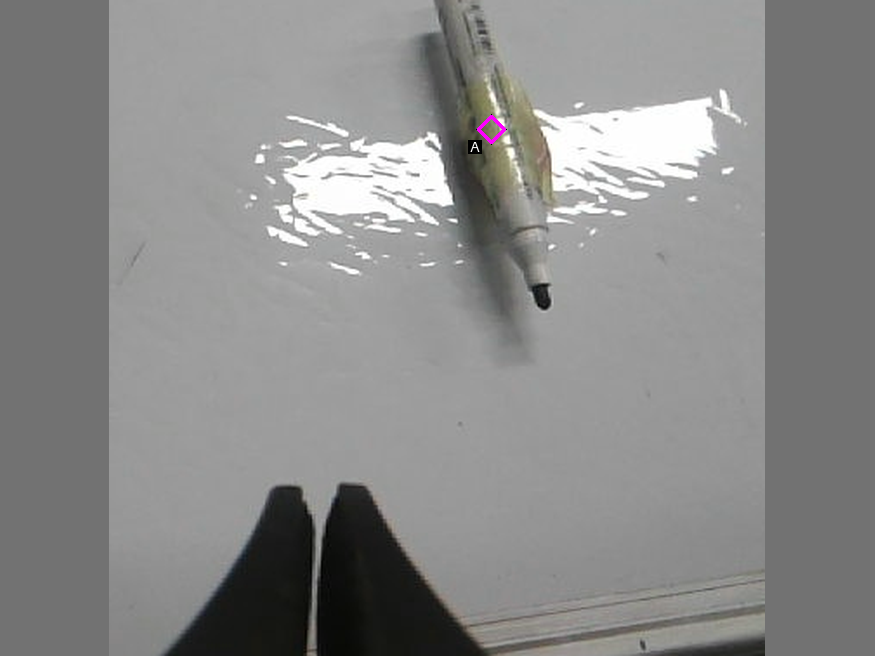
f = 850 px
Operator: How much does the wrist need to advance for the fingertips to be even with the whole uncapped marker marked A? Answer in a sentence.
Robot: Along the tool axis, the whole uncapped marker marked A sits beyond the tool tip by 19.0 cm.
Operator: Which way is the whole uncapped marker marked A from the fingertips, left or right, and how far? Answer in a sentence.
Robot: The left/right gap between the gripper fingers and the whole uncapped marker marked A measures 6.1 cm to the right.
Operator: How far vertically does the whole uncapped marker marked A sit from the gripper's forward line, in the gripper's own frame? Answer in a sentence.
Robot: Looking through the wrist camera, the vertical separation between the gripper's forward line and the whole uncapped marker marked A is 2.6 cm up.
